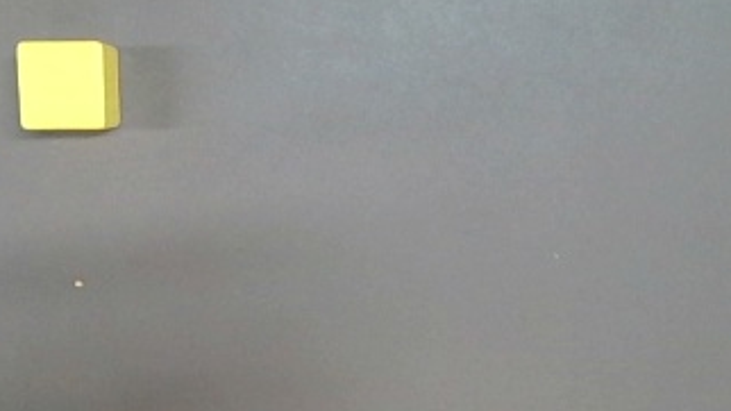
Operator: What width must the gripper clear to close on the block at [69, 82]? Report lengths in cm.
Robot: approx. 5.5 cm
